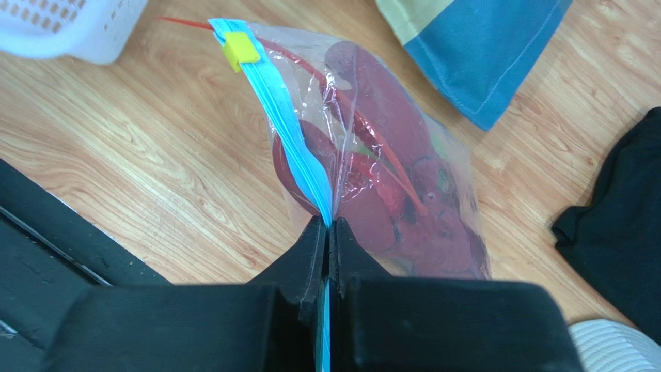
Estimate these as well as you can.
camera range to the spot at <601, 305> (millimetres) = 363
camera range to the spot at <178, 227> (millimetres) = 311
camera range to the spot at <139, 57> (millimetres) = 322
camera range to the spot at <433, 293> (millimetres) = 33
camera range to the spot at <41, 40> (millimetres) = 212
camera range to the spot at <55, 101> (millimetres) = 308
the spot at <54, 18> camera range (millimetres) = 309
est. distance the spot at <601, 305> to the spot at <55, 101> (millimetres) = 597
